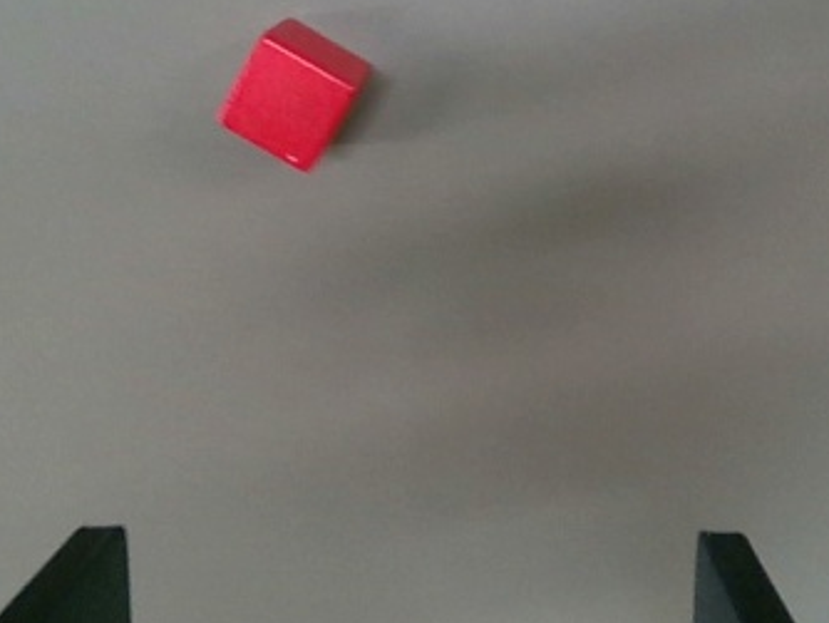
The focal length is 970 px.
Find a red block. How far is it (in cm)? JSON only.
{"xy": [296, 90], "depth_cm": 42.2}
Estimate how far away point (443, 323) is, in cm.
51.2
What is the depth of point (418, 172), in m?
0.49
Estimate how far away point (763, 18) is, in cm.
45.7
